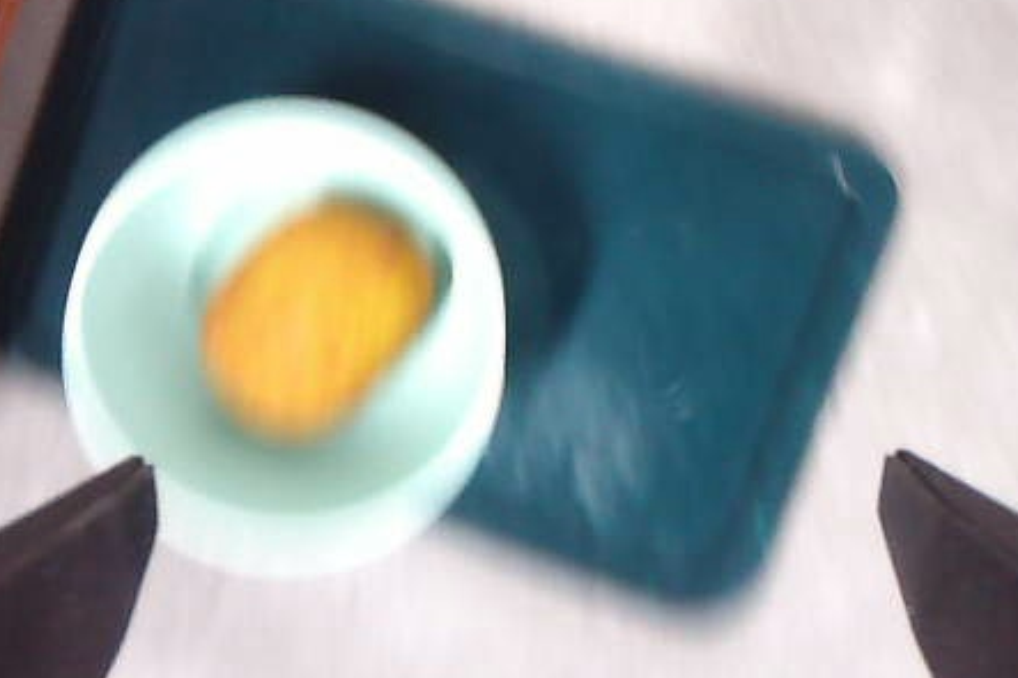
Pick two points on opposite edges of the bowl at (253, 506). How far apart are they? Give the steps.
Actual size ~ 12.0 cm
Opposite edges: (63, 336), (504, 336)
Size in the image = 504 - 63 = 441 px
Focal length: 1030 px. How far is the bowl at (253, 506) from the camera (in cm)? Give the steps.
Depth = focal length * actual size / size in the image = 1030 * 12.0 / 441 = 28.0 cm
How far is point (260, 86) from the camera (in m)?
0.331
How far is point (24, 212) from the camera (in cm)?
34.0
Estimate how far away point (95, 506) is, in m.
0.108
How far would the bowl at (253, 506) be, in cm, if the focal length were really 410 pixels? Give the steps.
Depth = focal length * actual size / size in the image = 410 * 12.0 / 441 = 11.2 cm
